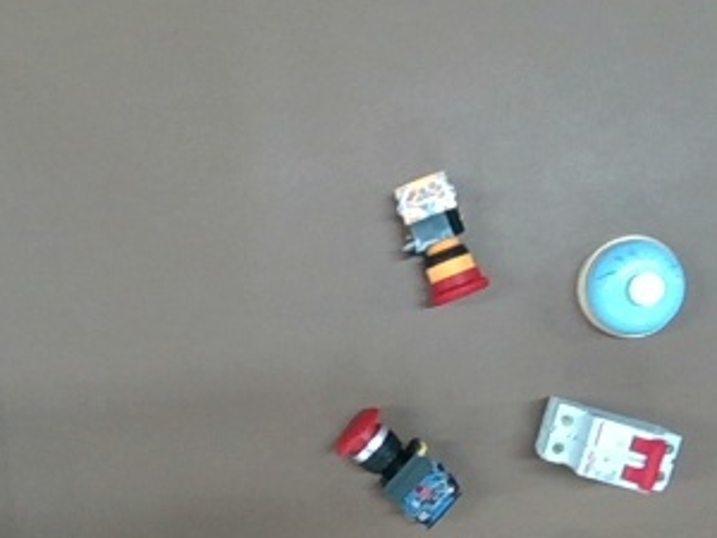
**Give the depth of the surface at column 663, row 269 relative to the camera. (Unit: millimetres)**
552

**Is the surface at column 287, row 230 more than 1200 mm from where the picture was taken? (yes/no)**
No

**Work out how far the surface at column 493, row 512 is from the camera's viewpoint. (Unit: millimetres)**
592

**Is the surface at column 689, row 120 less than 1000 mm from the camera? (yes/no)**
Yes

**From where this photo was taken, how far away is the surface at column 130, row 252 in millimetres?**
596

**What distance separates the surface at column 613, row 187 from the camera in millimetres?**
590

